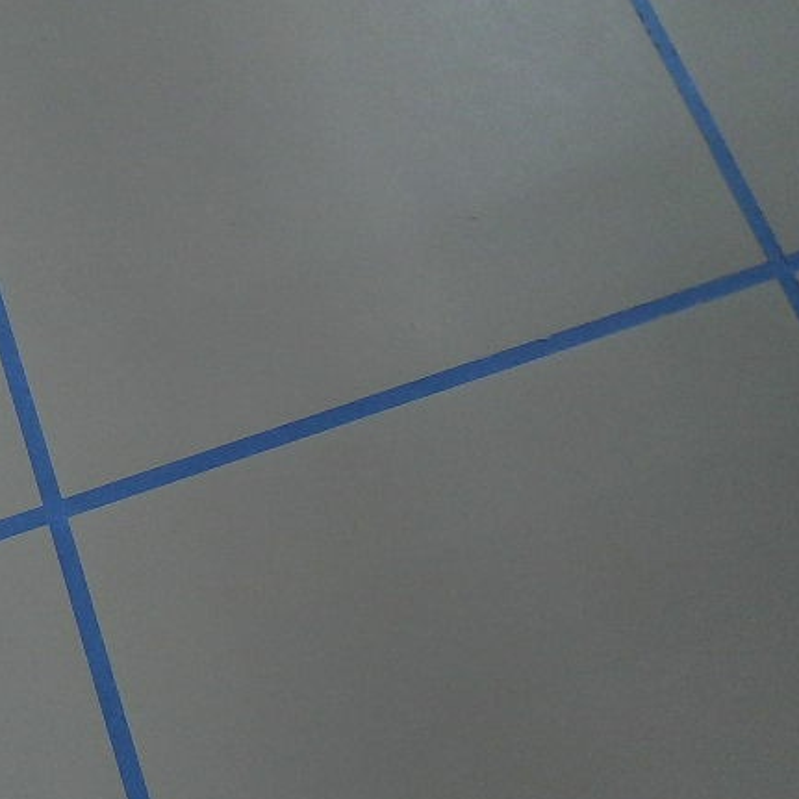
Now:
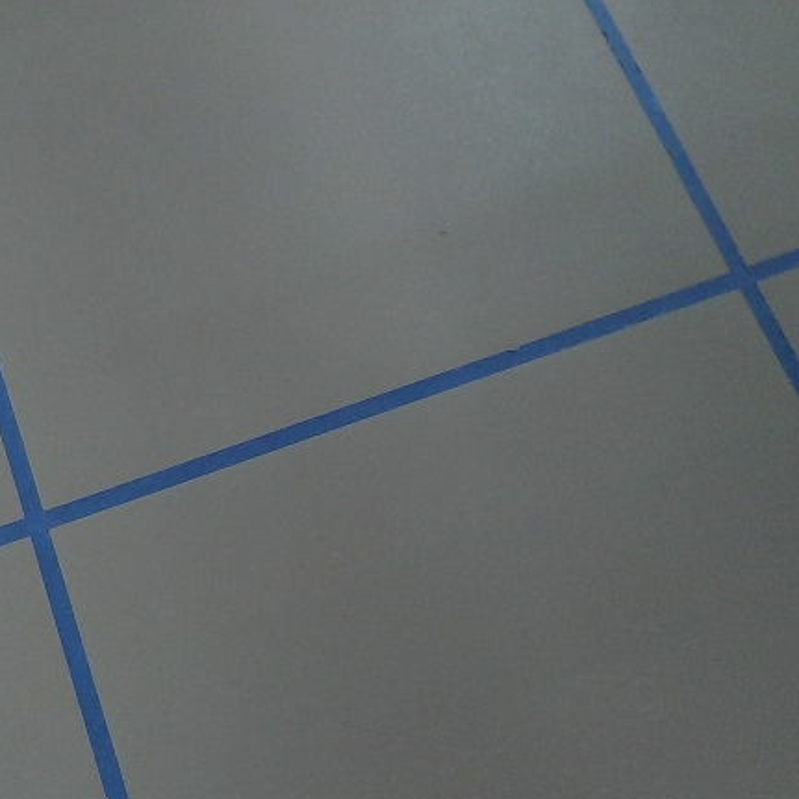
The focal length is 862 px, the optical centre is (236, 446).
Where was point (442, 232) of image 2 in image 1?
[471, 217]
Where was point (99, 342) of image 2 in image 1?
[119, 326]
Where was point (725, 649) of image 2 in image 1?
[759, 647]
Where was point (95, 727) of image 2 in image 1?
[114, 719]
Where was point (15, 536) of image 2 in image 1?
[34, 524]
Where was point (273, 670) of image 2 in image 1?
[296, 663]
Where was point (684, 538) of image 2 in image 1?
[718, 533]
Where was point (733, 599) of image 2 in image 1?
[767, 596]
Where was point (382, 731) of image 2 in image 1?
[407, 726]
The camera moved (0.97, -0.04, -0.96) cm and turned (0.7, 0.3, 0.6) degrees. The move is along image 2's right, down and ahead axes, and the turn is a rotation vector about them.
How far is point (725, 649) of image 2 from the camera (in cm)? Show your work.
Same point in image 1: (759, 647)
Lens distortion: small
Without the rotation = (759, 647) rotated by (-0.7, -0.3, -0.6) degrees = (756, 652)
Disparity in x = 756 - 725 = 31 px
Pixels from centre = 756 - 236 = 520 px
Depth = (focal length · move right - pixels from centre · move ahead) / disparity = (862 · 0.97 - 520 · (-0.96)) / 31 = (836.14 - (-499.2)) / 31 = 1335.34 / 31 = 43.1 cm
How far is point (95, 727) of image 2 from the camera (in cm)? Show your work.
Same point in image 1: (114, 719)
Lens distortion: small
Without the rotation = (114, 719) rotated by (-0.7, -0.3, -0.6) degrees = (112, 732)
Disparity in x = 112 - 95 = 17 px
Pixels from centre = 112 - 236 = -124 px
Depth = (focal length · move right - pixels from centre · move ahead) / disparity = (862 · 0.97 - (-124) · (-0.96)) / 17 = (836.14 - 119.04) / 17 = 717.1 / 17 = 42.2 cm
